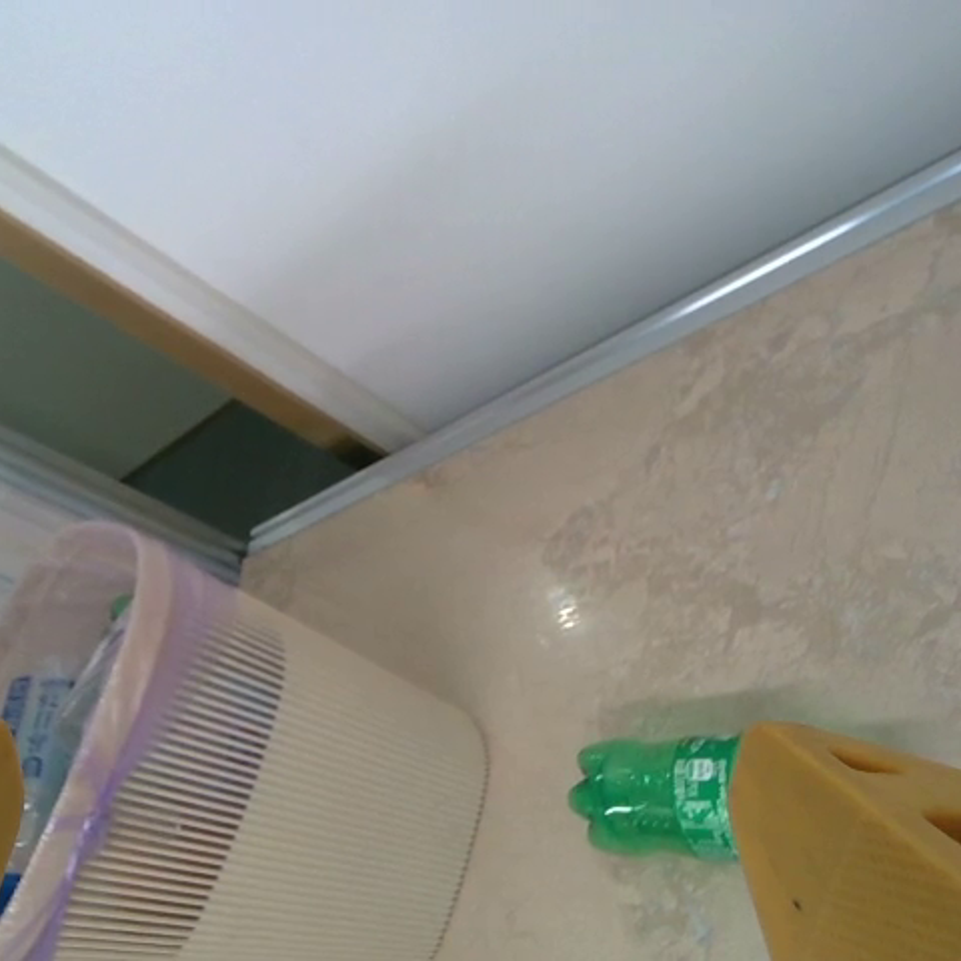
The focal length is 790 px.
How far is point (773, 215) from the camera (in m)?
0.616
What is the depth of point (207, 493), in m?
2.930
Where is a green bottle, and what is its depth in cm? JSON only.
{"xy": [649, 799], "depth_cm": 41.3}
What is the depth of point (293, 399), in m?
0.883
